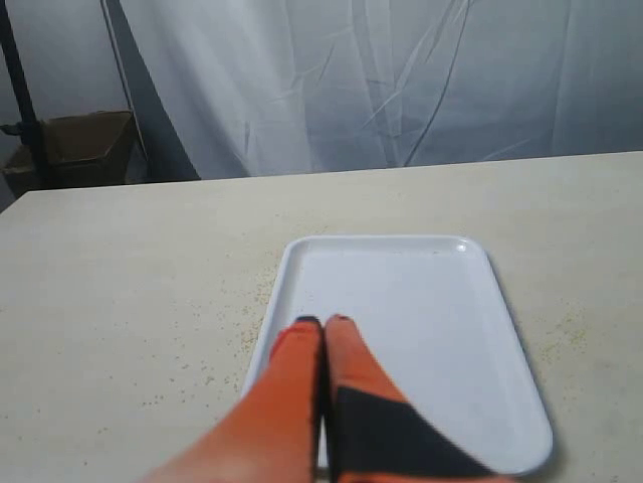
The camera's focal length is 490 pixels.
| pixel (286, 141) observed depth | 862mm. |
| farther from viewpoint pixel (58, 336) vs pixel (112, 208) | Pixel (112, 208). |
| camera range to pixel (89, 209) | 672mm. |
